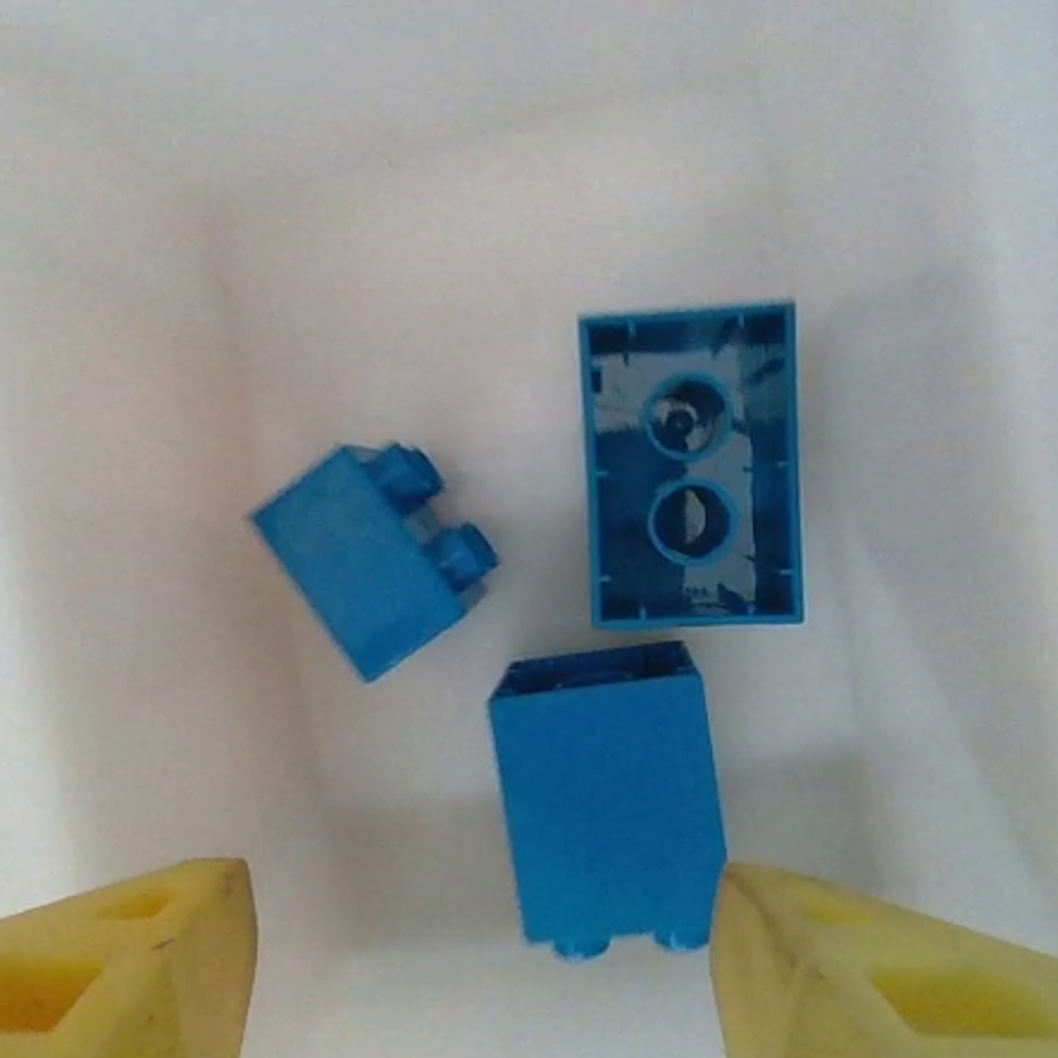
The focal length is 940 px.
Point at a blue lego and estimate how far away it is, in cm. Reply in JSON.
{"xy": [384, 573], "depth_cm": 13.6}
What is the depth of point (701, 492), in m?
0.140
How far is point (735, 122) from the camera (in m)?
0.155
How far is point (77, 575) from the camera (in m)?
0.110
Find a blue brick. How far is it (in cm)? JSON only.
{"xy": [601, 732], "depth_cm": 13.5}
